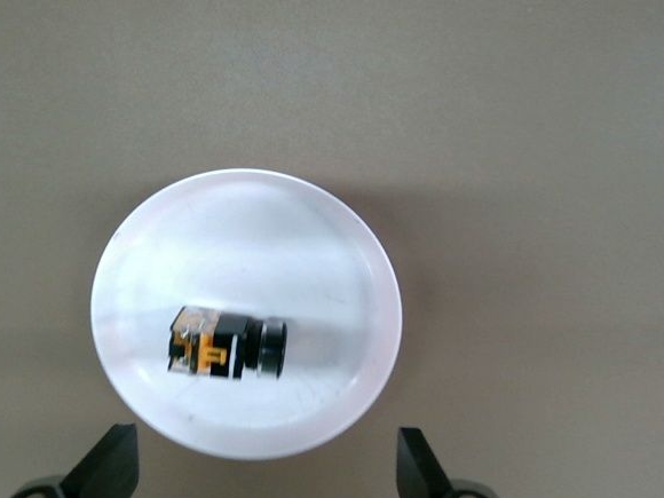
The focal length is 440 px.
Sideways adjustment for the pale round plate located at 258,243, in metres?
Left: 0.014 m
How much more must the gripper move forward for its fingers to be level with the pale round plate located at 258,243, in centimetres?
11.3 cm
